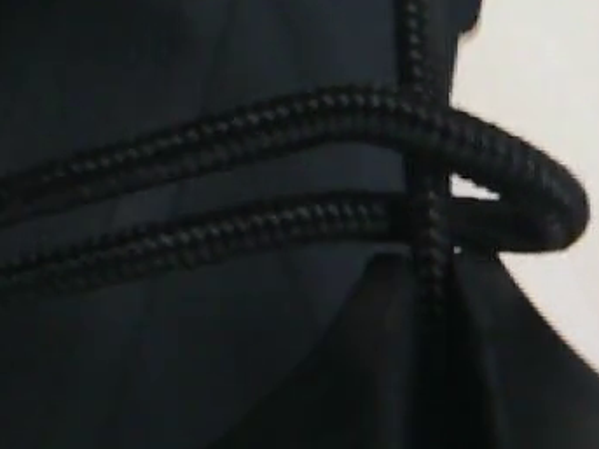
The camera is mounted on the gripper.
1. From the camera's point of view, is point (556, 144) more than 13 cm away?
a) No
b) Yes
b
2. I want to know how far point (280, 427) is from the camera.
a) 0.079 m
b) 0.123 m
a
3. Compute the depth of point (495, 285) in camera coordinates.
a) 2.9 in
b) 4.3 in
b
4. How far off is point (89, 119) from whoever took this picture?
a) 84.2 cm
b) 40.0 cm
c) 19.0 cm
c
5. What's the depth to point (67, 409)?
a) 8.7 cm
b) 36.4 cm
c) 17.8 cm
c
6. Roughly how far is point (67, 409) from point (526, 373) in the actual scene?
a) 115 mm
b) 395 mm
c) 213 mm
a
